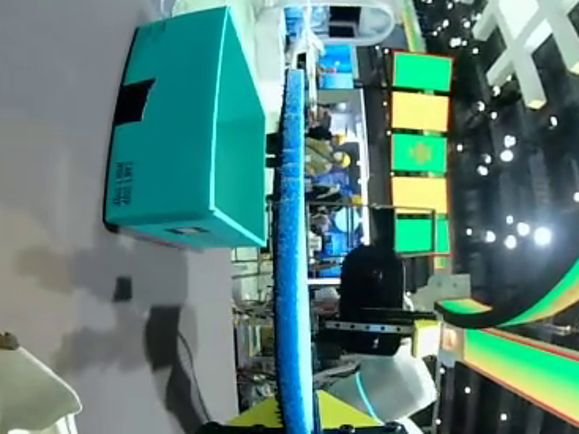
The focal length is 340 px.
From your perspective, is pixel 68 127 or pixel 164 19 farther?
pixel 164 19

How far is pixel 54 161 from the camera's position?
269 millimetres

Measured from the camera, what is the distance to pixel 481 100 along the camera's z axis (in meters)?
5.561

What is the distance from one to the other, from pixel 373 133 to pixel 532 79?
3382 millimetres

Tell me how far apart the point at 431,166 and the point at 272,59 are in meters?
3.834

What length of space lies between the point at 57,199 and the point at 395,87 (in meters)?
7.098

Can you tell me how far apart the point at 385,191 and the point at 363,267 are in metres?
6.499

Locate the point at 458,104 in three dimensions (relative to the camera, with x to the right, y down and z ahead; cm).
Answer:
(352.6, -256.1, 629.2)

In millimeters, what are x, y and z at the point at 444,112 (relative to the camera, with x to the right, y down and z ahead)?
(3206, -2345, 6383)

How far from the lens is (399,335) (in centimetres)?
28.8

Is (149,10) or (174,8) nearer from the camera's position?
(149,10)

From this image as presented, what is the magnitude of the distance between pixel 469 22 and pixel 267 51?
4.301m

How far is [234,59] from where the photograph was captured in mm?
515

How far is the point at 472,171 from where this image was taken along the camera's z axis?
5921 mm

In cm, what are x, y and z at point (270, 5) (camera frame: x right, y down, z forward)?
(-41.0, -373.8, 501.2)

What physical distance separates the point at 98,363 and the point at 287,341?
34.1 cm

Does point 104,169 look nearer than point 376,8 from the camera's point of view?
Yes

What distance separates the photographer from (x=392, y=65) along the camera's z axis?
20.060ft

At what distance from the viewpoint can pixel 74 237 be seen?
30.0cm

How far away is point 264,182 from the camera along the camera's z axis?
720 mm

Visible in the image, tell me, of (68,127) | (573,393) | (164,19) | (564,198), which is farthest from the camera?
(564,198)

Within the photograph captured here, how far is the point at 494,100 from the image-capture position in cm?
524.5

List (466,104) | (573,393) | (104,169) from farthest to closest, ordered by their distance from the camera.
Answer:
(466,104) > (573,393) > (104,169)
